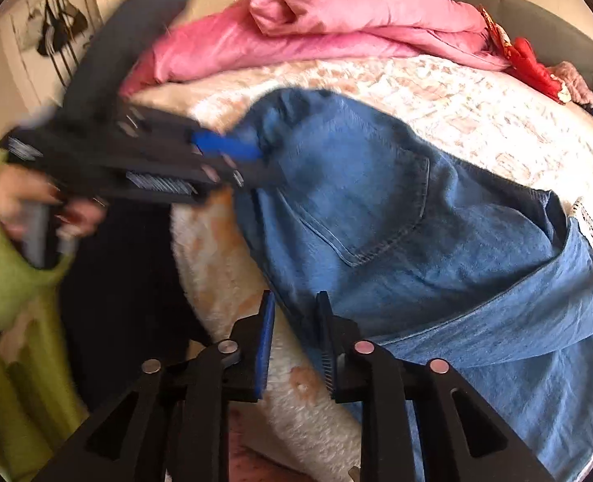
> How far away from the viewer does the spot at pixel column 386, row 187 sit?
16.9 cm
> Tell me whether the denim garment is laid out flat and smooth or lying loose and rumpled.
The denim garment is lying loose and rumpled, with visible folds.
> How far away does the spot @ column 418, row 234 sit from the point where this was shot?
13.8 cm
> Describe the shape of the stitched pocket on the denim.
The pocket is roughly four-sided with a slightly pointed or angled bottom edge.
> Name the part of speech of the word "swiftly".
An adverb
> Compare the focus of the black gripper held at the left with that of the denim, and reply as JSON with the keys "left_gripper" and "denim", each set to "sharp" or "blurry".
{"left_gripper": "blurry", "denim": "sharp"}
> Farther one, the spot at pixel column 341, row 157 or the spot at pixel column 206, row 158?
the spot at pixel column 341, row 157
